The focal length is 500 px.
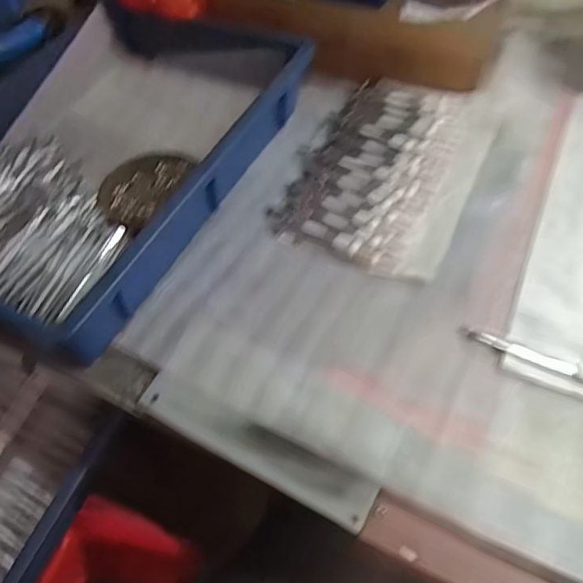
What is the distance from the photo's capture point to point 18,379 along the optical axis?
20.45 inches

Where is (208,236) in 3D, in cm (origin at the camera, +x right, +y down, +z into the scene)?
(-8.3, -5.3, 49.5)

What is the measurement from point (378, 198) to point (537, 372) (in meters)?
0.21

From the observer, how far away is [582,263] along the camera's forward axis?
47.6cm

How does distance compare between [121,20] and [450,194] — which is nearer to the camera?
[450,194]

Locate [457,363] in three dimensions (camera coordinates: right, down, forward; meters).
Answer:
(0.136, 0.060, 0.418)

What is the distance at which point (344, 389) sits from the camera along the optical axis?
1.303ft

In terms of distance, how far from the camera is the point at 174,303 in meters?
0.45

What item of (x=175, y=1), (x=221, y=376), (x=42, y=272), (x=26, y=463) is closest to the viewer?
(x=221, y=376)

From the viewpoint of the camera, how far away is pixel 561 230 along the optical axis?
0.50m

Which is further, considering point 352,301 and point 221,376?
point 352,301

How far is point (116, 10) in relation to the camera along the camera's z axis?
2.044ft

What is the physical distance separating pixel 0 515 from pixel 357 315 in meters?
0.40

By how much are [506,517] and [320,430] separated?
0.14 meters

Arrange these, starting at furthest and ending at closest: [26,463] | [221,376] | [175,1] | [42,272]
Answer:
1. [175,1]
2. [26,463]
3. [42,272]
4. [221,376]

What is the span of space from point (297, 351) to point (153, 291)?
0.15 meters

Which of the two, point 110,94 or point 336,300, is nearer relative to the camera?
point 336,300

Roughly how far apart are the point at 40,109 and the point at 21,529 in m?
0.46

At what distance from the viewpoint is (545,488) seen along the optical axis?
35.6 centimetres

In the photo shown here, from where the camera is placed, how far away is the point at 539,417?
39.1 cm

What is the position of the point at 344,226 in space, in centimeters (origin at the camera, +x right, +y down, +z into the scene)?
(5.1, -6.2, 49.3)

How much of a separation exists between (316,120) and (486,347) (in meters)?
0.32

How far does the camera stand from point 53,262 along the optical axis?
442mm
